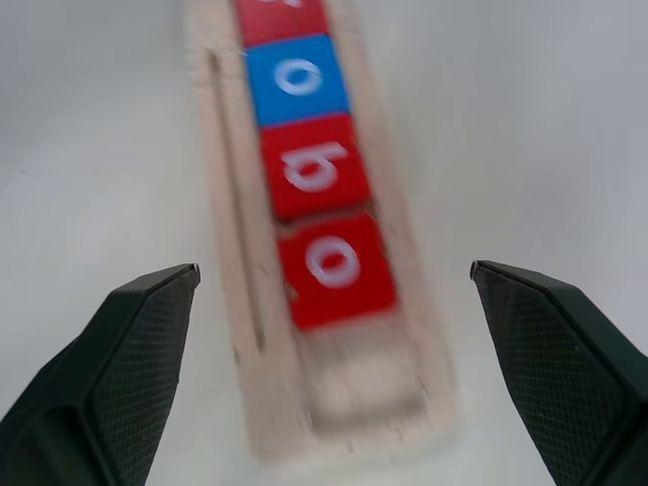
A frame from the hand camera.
Query: Ignore everything else; how wide is the blue block?
Result: 1.1 inches
Query: Please tell me the depth of the blue block as seen from the camera.
Result: 4.9 inches
